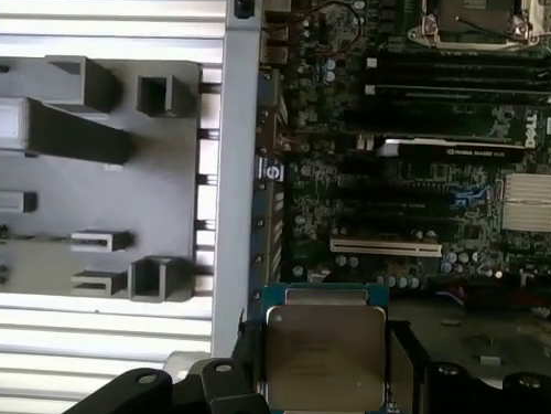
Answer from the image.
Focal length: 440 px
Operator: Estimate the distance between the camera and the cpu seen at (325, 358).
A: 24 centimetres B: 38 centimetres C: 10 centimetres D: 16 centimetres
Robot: D
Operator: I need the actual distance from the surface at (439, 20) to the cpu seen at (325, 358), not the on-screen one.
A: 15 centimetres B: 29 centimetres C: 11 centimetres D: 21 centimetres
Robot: B
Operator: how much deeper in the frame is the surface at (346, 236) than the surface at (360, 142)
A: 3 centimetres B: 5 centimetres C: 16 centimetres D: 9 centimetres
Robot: B
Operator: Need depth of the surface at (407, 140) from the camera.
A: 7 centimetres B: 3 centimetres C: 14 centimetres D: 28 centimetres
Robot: D
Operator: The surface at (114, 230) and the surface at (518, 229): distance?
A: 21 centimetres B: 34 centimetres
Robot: B
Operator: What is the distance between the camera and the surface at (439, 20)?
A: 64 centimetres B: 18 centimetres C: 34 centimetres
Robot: C
